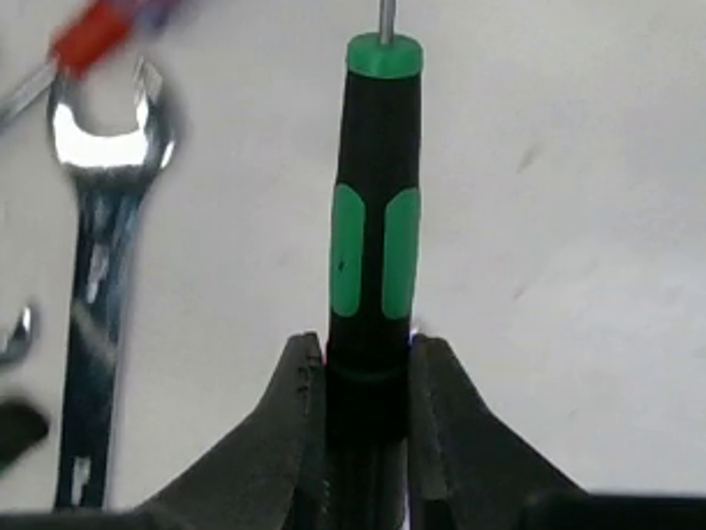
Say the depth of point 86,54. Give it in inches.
8.8 in

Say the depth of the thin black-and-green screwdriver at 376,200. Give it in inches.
4.7 in

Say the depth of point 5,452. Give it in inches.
10.4 in

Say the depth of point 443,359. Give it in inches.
5.2 in

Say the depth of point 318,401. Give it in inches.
4.5 in

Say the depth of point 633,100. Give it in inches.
9.1 in

